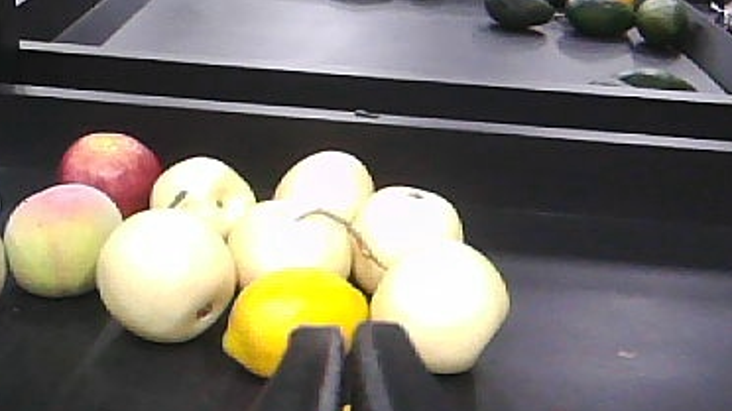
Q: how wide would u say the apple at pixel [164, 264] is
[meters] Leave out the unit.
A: 0.084
